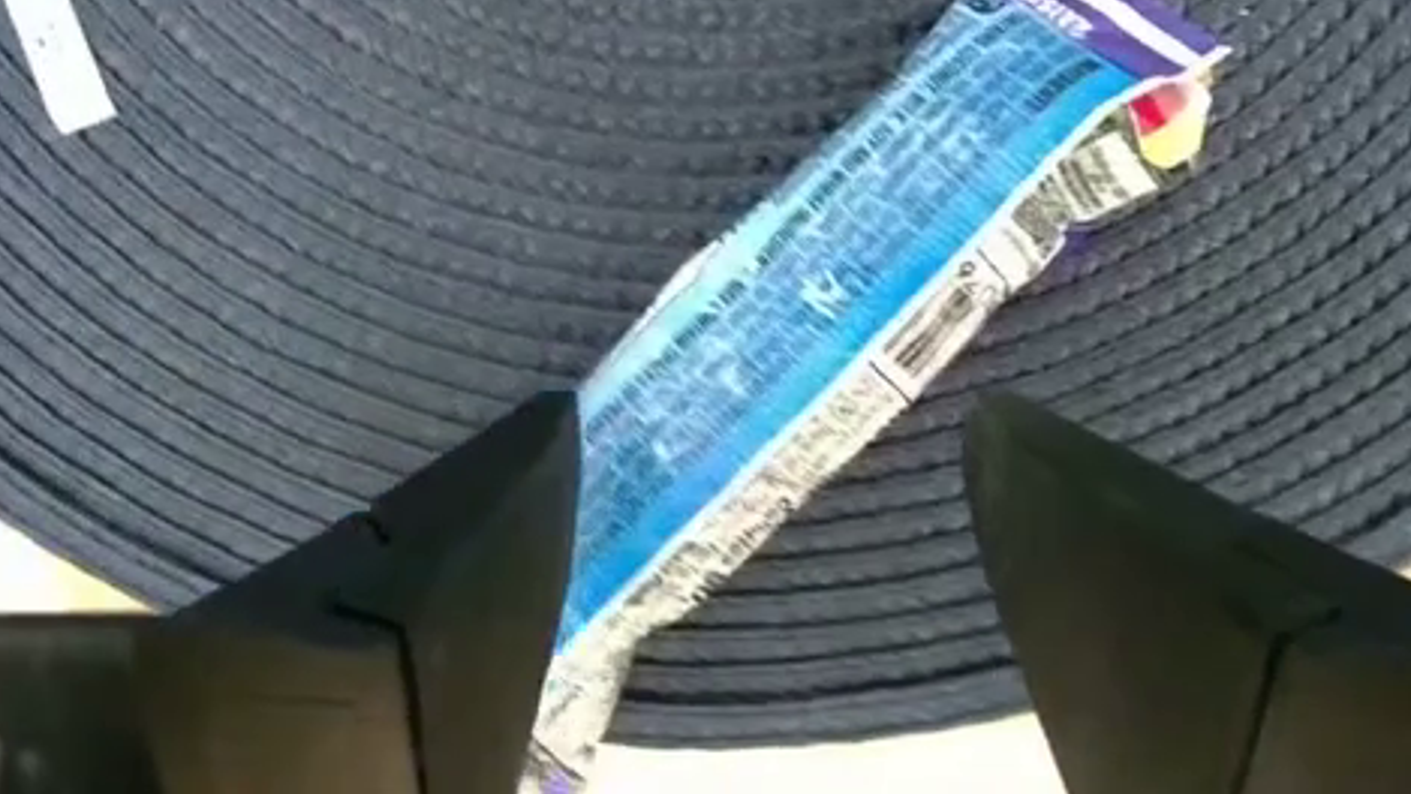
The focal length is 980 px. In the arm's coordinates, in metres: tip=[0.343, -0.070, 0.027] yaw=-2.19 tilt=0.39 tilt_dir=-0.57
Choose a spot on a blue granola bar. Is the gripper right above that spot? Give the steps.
Blue granola bar: pixel (879, 320)
Where the gripper would land: (773, 425)
Error right in the picture ≈ 0.014 m
Error up in the picture ≈ 0.013 m
Picture right, in the arm's axes = (cos(yaw), sin(yaw)) = (cos(-2.19), sin(-2.19)) = (-0.580, -0.814)
Picture up, in the arm's axes = (-sin(yaw), cos(yaw)) = (0.814, -0.580)
Move = error right · picture right + error up · picture up = 0.014 · (-0.580, -0.814) + 0.013 · (0.814, -0.580) = (0.002, -0.019) m
New position = tip + move = (0.343, -0.070) + (0.002, -0.019) = (0.345, -0.089) m
Distance to move = √(0.002² + (-0.019)²) = 0.019 m
Lined up (within 0.02 m)? 0.019 < 0.02, so yes
